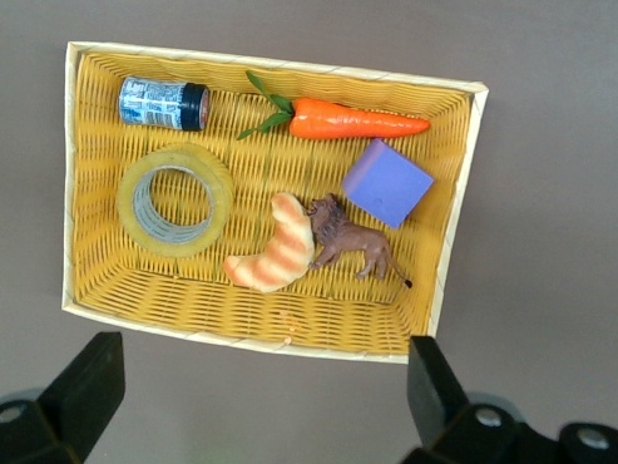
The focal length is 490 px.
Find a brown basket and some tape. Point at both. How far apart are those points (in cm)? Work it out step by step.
Brown basket: at (331, 315), depth ≈ 53.3 cm
Tape: at (158, 236), depth ≈ 49.9 cm
Gap across the image ≈ 20.2 cm
Depth gap = 53.3 - 49.9 = 3.4 cm
Total distance = √(gap across the image² + depth gap²) = √(20.2² + 3.4²) = 20.5 cm
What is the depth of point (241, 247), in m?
0.545
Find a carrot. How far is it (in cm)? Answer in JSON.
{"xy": [315, 118], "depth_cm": 48.0}
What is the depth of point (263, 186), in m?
0.530
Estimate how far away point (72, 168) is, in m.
0.472
